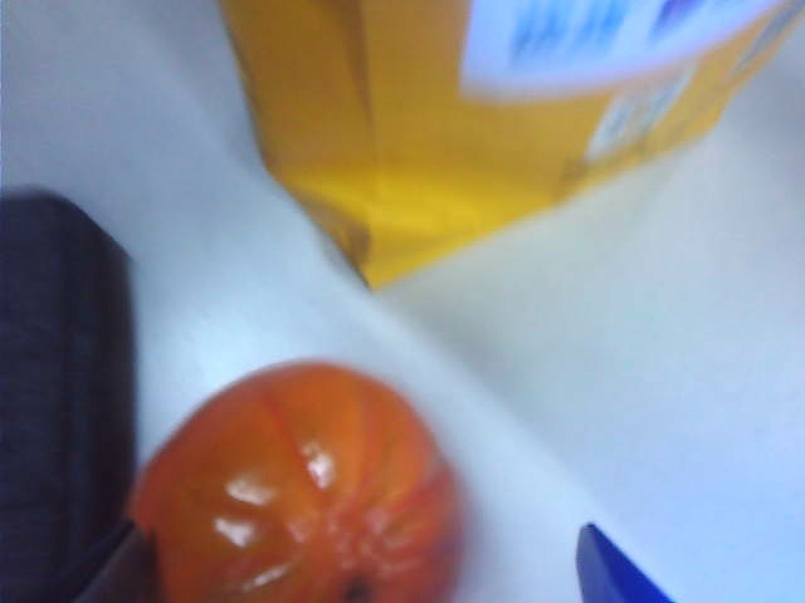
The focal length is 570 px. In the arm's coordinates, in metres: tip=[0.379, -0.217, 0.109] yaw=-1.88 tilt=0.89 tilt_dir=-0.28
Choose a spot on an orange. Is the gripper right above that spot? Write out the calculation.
Orange: at (296, 490)
Going straight down, the gripper lands at: (367, 531)
Gap right in the picture: about -0.014 m
Gap up in the picture: about 0.007 m
Picture right, in the arm's axes = (cos(yaw), sin(yaw)) = (cos(-1.88), sin(-1.88)) = (-0.304, -0.953)
Picture up, in the arm's axes = (-sin(yaw), cos(yaw)) = (0.953, -0.304)
Move = gap right * picture right + gap up * picture up = -0.014 * (-0.304, -0.953) + 0.007 * (0.953, -0.304) = (0.011, 0.011) m
Target = tip + move = (0.379, -0.217) + (0.011, 0.011) = (0.390, -0.206) m
Distance to move = sqrt(0.011^2 + 0.011^2) = 0.016 m
Lined up (within 0.02 m)? 0.016 < 0.02, so yes
